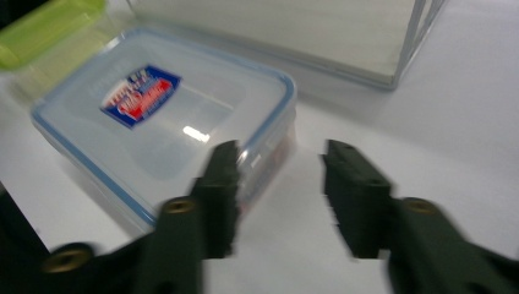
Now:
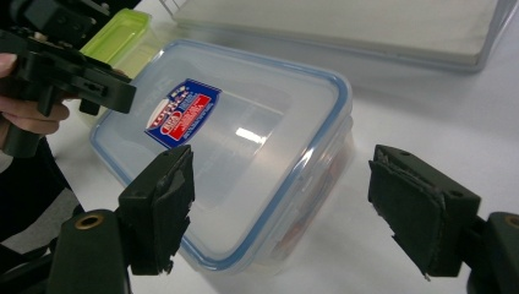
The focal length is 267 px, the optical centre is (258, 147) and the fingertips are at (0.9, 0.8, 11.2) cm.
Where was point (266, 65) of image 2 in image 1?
[224, 61]
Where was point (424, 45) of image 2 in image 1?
[355, 64]
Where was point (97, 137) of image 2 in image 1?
[41, 112]
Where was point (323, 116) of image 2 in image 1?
[272, 107]
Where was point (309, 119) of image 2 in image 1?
[259, 108]
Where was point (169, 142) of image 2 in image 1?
[128, 121]
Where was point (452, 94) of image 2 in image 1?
[373, 106]
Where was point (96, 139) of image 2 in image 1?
[39, 113]
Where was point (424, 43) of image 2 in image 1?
[355, 62]
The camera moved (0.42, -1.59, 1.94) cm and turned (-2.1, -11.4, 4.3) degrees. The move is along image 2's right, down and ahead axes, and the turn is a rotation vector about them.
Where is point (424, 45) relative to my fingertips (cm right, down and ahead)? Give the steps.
In image 1: (355, 64)
Lens distortion: small
Corrected for the turn = (355, 64) rotated by (2.1, 11.4, -4.3) degrees = (415, 34)
Parallax in y = 34 - 45 = -11 px
Pixels from centre = 34 - 147 = -113 px
Depth = (focal length × move down - pixels from centre × move ahead) / parallax = (267 × (-1.59) - (-113) × 1.94) / (-11) = (-424.53 - (-219.22)) / (-11) = -205.31 / (-11) = 18.7 cm
Right of the camera ≈ 11.8 cm
Down from the camera ≈ -7.2 cm
Offset = (right, down, depth) - fingertips = (11.8, -7.2, 18.7) - (0.9, 0.8, 11.2) = (10.9, -8.0, 7.5) cm
Would closing now pinch that exact spot? no
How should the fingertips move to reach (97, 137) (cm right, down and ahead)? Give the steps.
In image 1: (41, 112)
Lens distortion: small
Corrected for the turn = (41, 112) rotated by (2.1, 11.4, -4.3) degrees = (115, 120)
Parallax in x = 115 - 97 = 18 px
Pixels from centre = 115 - 258 = -143 px
Depth = (focal length × move right - pixels from centre × move ahead) / parallax = (267 × 0.42 - (-143) × 1.94) / 18 = (112.14 - (-277.42)) / 18 = 389.56 / 18 = 21.6 cm
Right of the camera ≈ -13.2 cm
Down from the camera ≈ -0.8 cm
Offset = (right, down, depth) - fingertips = (-13.2, -0.8, 21.6) - (0.9, 0.8, 11.2) = (-14.1, -1.6, 10.4) cm
Would closing now pinch that exact spot? no
